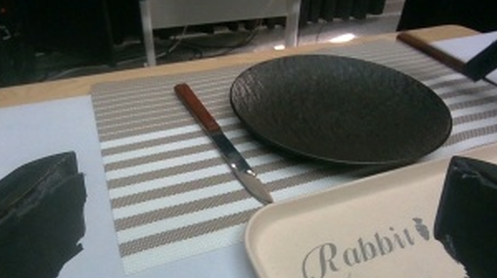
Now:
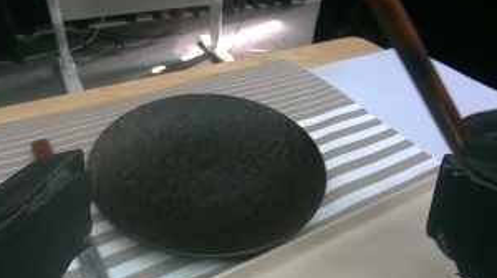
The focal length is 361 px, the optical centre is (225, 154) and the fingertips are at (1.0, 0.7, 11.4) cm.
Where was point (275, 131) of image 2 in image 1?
[392, 85]
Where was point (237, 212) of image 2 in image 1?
[367, 141]
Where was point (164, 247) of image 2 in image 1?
[308, 160]
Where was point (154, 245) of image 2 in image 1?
[298, 159]
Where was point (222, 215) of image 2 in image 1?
[354, 143]
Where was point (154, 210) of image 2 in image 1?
[292, 136]
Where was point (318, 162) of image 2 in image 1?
[441, 107]
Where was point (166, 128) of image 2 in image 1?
[289, 80]
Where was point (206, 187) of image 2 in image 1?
[333, 123]
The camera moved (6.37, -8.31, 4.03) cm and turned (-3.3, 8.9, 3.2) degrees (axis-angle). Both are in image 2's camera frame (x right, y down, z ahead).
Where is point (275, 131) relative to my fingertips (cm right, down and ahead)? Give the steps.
Same point in image 1: (392, 85)
Lens distortion: small
Without the rotation = (392, 85) rotated by (3.3, -8.9, -3.2) degrees = (325, 60)
Shift in y = 60 - 131 = -71 px
Pixels from centre = 60 - 154 = -94 px
Depth = (focal length · move down - pixels from centre · move ahead) / shift = (361 · (-8.31) - (-94) · 4.03) / (-71) = (-2999.91 - (-378.82)) / (-71) = -2621.09 / (-71) = 36.9 cm
Right of the camera = (x - centre x) · depth / focal length = (275 - 225) · 36.9 / 361 = 5.1 cm
Down from the camera = (y - centre y) · depth / focal length = (131 - 154) · 36.9 / 361 = -2.4 cm
Offset = (right, down, depth) - fingertips = (5.1, -2.4, 36.9) - (1.0, 0.7, 11.4) = (4.1, -3.1, 25.5) cm
If I closed now, would that point be between the fingertips? no
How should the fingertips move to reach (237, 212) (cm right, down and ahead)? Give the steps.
Same point in image 1: (367, 141)
Lens distortion: small
Without the rotation = (367, 141) rotated by (3.3, -8.9, -3.2) degrees = (305, 115)
Shift in y = 115 - 212 = -97 px
Pixels from centre = 115 - 154 = -39 px
Depth = (focal length · move down - pixels from centre · move ahead) / shift = (361 · (-8.31) - (-39) · 4.03) / (-97) = (-2999.91 - (-157.17)) / (-97) = -2842.74 / (-97) = 29.3 cm
Right of the camera = (x - centre x) · depth / focal length = (237 - 225) · 29.3 / 361 = 1.0 cm
Down from the camera = (y - centre y) · depth / focal length = (212 - 154) · 29.3 / 361 = 4.7 cm
Offset = (right, down, depth) - fingertips = (1.0, 4.7, 29.3) - (1.0, 0.7, 11.4) = (0.0, 4.0, 17.9) cm
If I closed now, would that point be between the fingertips? no
